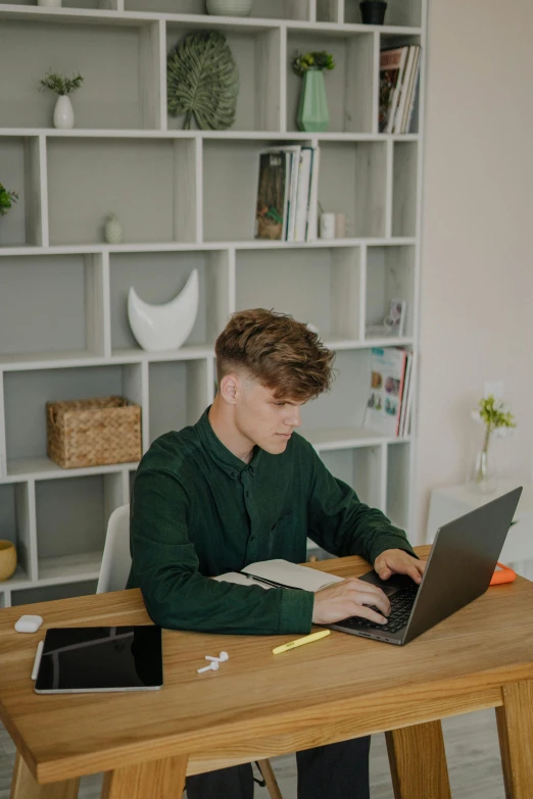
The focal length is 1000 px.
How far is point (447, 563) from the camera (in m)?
1.755
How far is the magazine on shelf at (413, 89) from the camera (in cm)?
352.5
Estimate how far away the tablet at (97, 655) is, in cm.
160.0
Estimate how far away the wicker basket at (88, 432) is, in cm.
324.8
